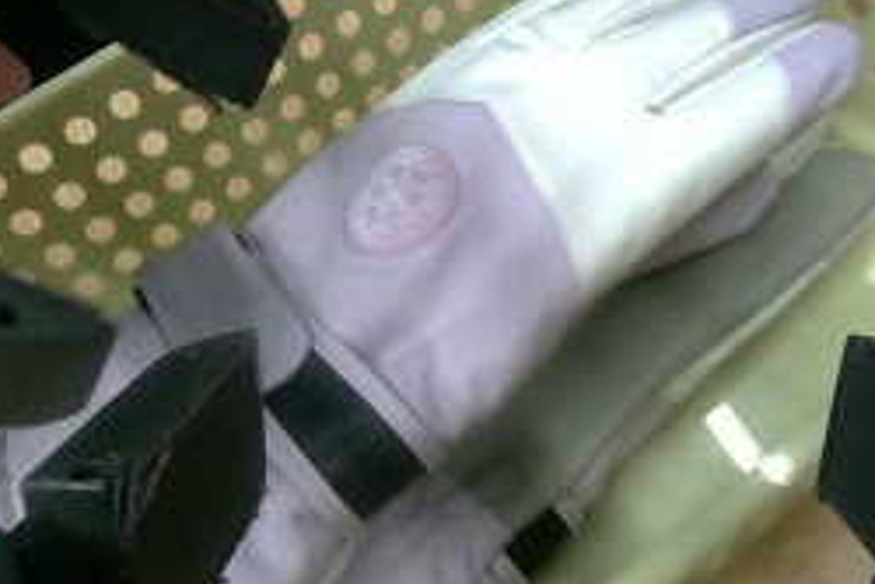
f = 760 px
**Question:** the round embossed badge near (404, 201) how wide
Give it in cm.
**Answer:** About 2.9 cm, judging by the image.

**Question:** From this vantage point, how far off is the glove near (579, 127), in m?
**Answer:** Roughly 0.176 m from the viewpoint.

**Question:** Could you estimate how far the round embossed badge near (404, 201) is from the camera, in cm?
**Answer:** Close to 17.4 cm.

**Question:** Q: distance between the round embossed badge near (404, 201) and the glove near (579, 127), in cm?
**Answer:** About 4.4 cm.

